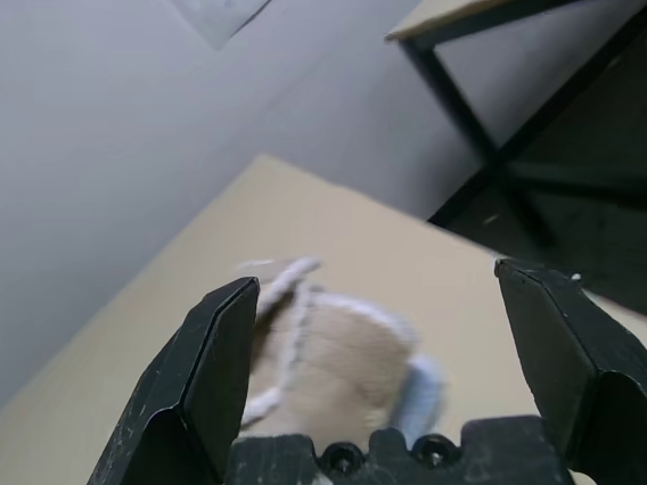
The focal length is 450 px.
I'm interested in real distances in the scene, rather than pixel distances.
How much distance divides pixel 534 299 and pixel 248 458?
7.1cm

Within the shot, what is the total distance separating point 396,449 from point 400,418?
0.16m

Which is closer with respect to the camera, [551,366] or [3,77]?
[551,366]

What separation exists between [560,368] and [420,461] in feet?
0.14

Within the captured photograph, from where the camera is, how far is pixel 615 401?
0.07 meters

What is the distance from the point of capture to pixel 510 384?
0.636ft

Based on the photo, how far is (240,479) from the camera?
6.0 cm

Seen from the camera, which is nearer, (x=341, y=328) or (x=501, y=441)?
(x=501, y=441)

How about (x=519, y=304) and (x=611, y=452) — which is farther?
(x=519, y=304)

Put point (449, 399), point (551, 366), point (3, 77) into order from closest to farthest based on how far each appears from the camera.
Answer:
point (551, 366) → point (449, 399) → point (3, 77)

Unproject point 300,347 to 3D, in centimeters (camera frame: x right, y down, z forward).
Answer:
(-1.2, 5.4, 22.9)

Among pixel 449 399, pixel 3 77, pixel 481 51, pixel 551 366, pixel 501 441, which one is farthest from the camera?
pixel 481 51

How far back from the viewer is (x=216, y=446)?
0.09 meters

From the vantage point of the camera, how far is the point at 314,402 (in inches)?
8.36

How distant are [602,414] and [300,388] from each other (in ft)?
0.51

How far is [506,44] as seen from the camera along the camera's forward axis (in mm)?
1785

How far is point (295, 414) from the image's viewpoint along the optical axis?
0.21m

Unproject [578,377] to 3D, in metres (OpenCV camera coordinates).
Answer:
(0.046, 0.024, 0.080)

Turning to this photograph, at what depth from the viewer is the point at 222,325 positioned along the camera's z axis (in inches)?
3.91

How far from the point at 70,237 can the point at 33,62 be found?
386 mm

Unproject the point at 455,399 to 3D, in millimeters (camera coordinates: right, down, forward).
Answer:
(60, 72, 203)

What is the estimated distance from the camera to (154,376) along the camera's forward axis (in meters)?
0.08

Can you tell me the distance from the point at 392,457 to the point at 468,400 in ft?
0.51
